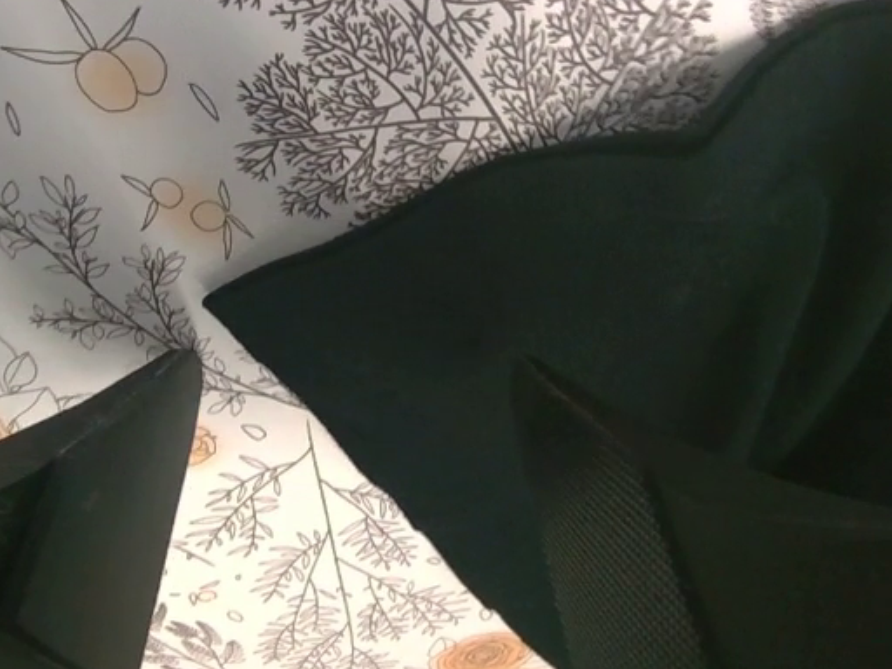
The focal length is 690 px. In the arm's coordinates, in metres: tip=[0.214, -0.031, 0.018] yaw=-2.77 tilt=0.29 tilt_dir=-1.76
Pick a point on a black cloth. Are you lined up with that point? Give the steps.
Black cloth: at (720, 276)
Going straight down, the gripper lands at: (347, 360)
Error right in the picture ≈ 0.079 m
Error up in the picture ≈ 0.020 m
Picture right, in the arm's axes = (cos(yaw), sin(yaw)) = (cos(-2.77), sin(-2.77)) = (-0.932, -0.363)
Picture up, in the arm's axes = (-sin(yaw), cos(yaw)) = (0.363, -0.932)
Move = error right · picture right + error up · picture up = 0.079 · (-0.932, -0.363) + 0.020 · (0.363, -0.932) = (-0.066, -0.047) m
Target = tip + move = (0.214, -0.031) + (-0.066, -0.047) = (0.148, -0.078) m
Distance to move = √((-0.066)² + (-0.047)²) = 0.081 m
Lined up (within 0.02 m)? 0.081 ≥ 0.02, so no
